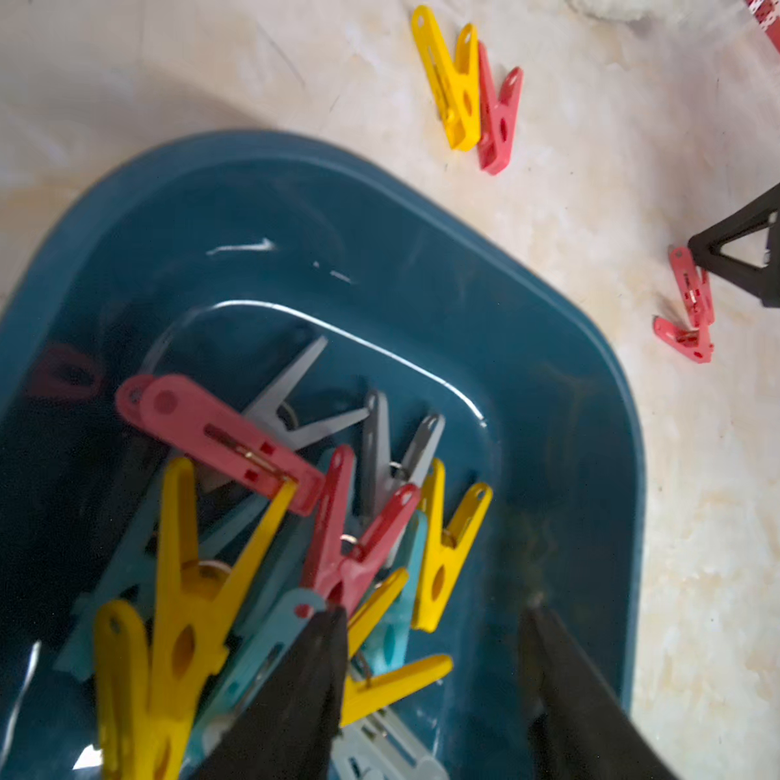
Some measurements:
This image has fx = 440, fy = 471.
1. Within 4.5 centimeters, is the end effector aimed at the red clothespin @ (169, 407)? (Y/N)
N
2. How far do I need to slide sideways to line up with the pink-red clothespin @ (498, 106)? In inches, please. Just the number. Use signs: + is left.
-1.3
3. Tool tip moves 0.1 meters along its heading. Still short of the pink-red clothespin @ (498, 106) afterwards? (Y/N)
Y
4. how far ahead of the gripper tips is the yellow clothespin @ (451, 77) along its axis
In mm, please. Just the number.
162
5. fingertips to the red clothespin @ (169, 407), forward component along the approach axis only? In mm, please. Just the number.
21
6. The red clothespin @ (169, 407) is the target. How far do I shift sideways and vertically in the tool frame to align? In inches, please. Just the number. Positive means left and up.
(2.2, 1.6)
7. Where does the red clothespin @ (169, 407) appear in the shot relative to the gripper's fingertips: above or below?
above
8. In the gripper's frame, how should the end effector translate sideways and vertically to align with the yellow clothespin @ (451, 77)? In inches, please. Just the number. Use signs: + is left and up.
(-0.4, 4.5)
